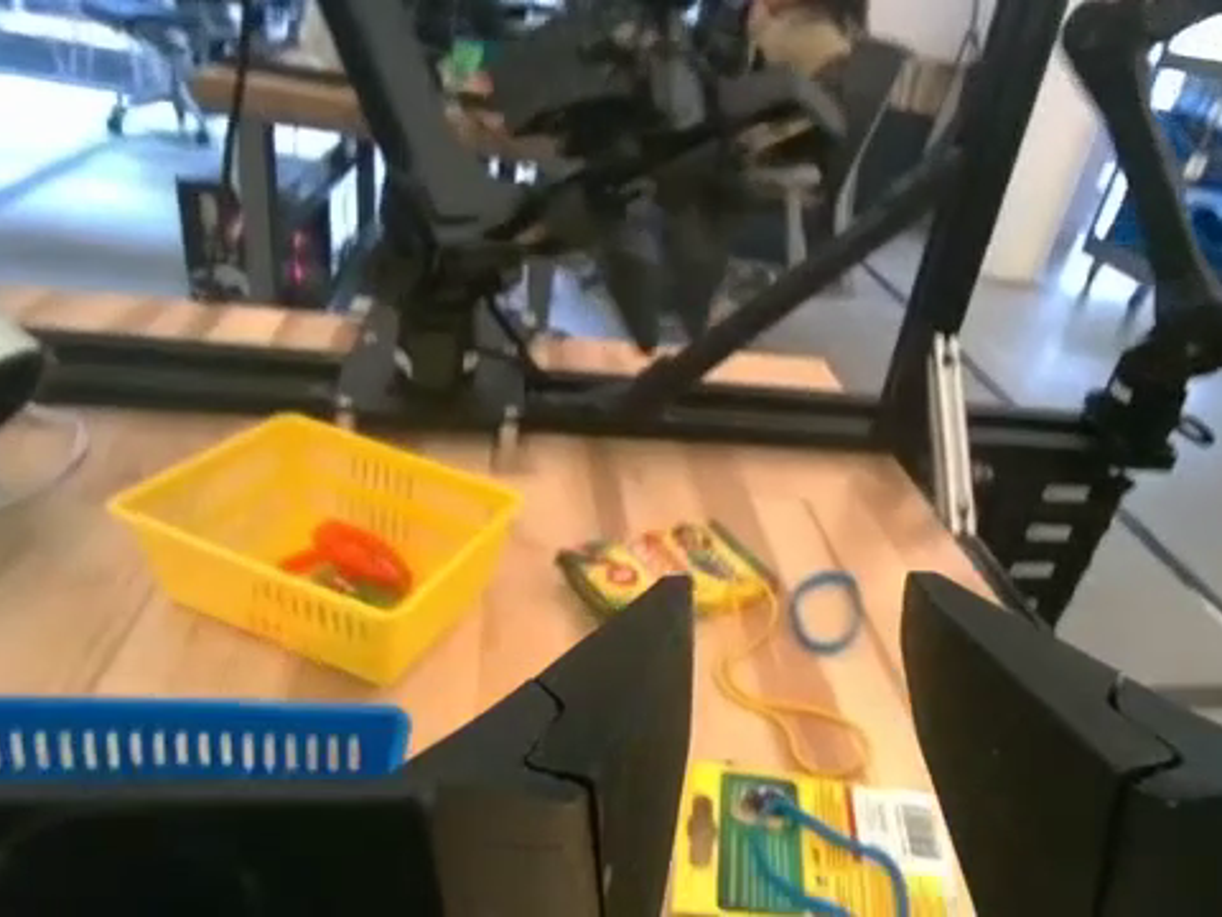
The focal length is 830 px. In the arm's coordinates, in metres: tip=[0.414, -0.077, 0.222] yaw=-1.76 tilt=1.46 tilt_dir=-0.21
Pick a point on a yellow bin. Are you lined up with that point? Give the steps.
Yellow bin: at (227, 513)
Where the gripper would land if it went straight down: below the picture
Error right in the picture ≈ -0.244 m
Error up in the picture ≈ 0.278 m
Picture right, in the arm's axes = (cos(yaw), sin(yaw)) = (cos(-1.76), sin(-1.76)) = (-0.188, -0.982)
Picture up, in the arm's axes = (-sin(yaw), cos(yaw)) = (0.982, -0.188)
Move = error right * picture right + error up * picture up = -0.244 * (-0.188, -0.982) + 0.278 * (0.982, -0.188) = (0.319, 0.187) m
Goal = tip + move = (0.414, -0.077) + (0.319, 0.187) = (0.733, 0.110) m
Distance to move = sqrt(0.319^2 + 0.187^2) = 0.370 m
Lined up (within 0.02 m)? 0.370 >= 0.02, so no
